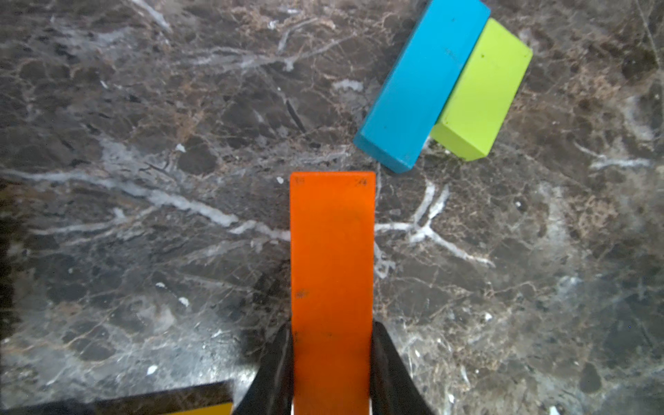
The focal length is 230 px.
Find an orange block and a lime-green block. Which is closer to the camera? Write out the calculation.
Orange block: pixel (330, 197), depth ≈ 7.9 cm
Lime-green block: pixel (473, 114), depth ≈ 11.6 cm
Comparison: 7.9 < 11.6
Closer: orange block
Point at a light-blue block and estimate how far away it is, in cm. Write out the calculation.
Pixel: (393, 134)
Edges: (396, 64), (449, 93)
Apparent size = √((449 − 396)² + (93 − 64)²) = 60 px
True size ≈ 3.0 cm
Distance = focal length × true size / apparent size = 230 × 3.0 / 60 = 11.5 cm
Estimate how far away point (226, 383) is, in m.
0.11
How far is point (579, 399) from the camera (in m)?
0.14
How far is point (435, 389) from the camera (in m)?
0.12
